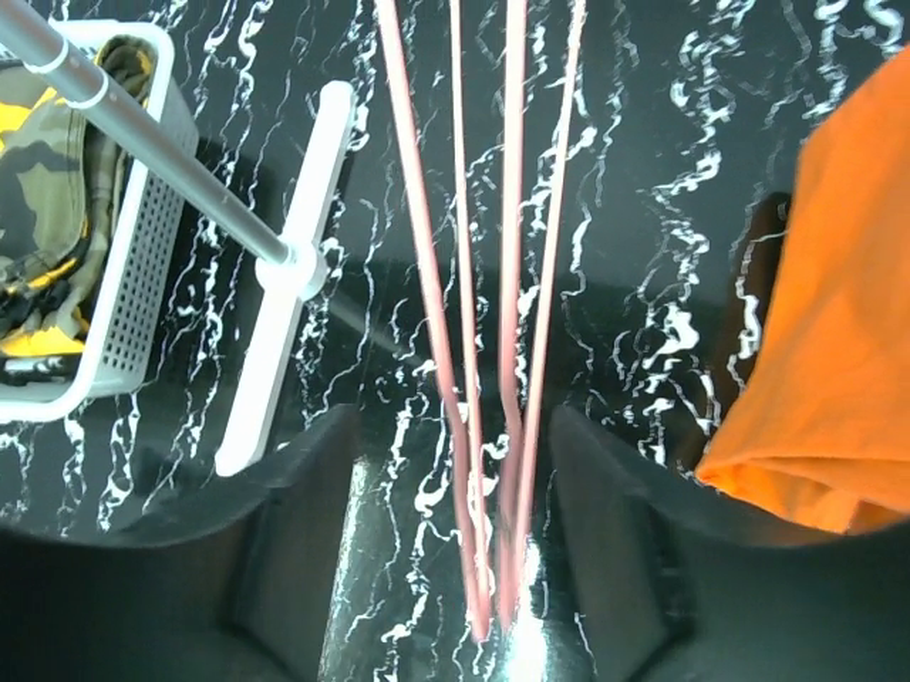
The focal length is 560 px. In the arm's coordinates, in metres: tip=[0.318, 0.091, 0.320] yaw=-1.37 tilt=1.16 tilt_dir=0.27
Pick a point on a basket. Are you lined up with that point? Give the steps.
Basket: at (131, 290)
Going straight down, the gripper lands at: (525, 477)
Gap right in the picture ≈ -0.318 m
Gap up in the picture ≈ 0.154 m
Picture right, in the arm's axes = (cos(yaw), sin(yaw)) = (cos(-1.37), sin(-1.37)) = (0.199, -0.980)
Picture up, in the arm's axes = (-sin(yaw), cos(yaw)) = (0.980, 0.199)
Move = gap right · picture right + gap up · picture up = -0.318 · (0.199, -0.980) + 0.154 · (0.980, 0.199) = (0.088, 0.342) m
Target = tip + move = (0.318, 0.091) + (0.088, 0.342) = (0.406, 0.433) m
Length of the move = √(0.088² + 0.342²) = 0.353 m
Lined up (within 0.02 m)? 0.353 ≥ 0.02, so no
